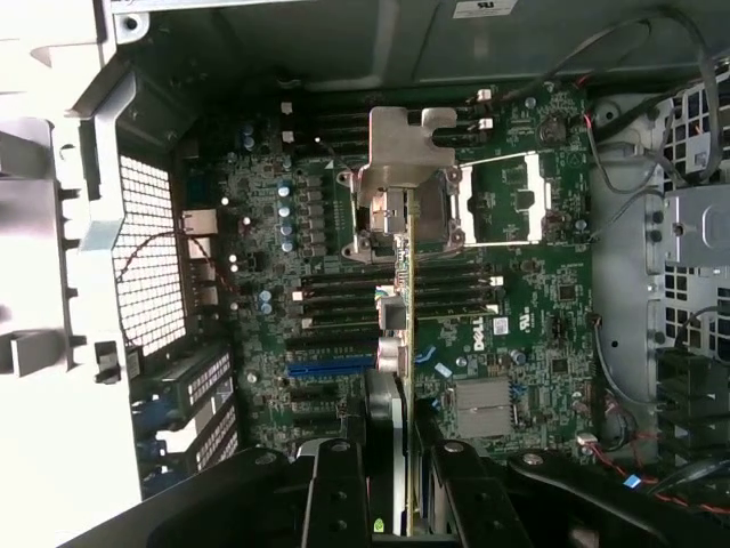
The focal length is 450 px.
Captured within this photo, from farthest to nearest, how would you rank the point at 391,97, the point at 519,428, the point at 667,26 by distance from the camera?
the point at 519,428
the point at 391,97
the point at 667,26

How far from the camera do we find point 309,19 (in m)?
0.235

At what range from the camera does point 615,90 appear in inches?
13.96

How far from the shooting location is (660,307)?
365 millimetres

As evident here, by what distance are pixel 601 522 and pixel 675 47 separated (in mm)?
333

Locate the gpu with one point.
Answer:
(402, 331)

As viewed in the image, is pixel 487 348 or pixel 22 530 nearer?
pixel 487 348

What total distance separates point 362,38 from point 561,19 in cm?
11.1

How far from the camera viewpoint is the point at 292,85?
0.320 m

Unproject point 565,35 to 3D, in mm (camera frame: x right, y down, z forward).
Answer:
(120, -146, 266)

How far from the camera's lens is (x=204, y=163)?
33.8 centimetres

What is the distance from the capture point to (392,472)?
5.12 inches

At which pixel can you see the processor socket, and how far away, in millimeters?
[502,206], 345 millimeters

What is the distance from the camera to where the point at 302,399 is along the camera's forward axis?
34.9 cm

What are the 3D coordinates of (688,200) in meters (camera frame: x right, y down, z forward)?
(0.195, -0.048, 0.266)

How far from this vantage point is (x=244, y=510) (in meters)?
0.090

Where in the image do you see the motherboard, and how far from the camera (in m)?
[536, 331], 0.354 m

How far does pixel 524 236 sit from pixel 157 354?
0.890 ft

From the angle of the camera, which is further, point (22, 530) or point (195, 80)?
point (22, 530)

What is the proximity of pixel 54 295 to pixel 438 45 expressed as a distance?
345mm
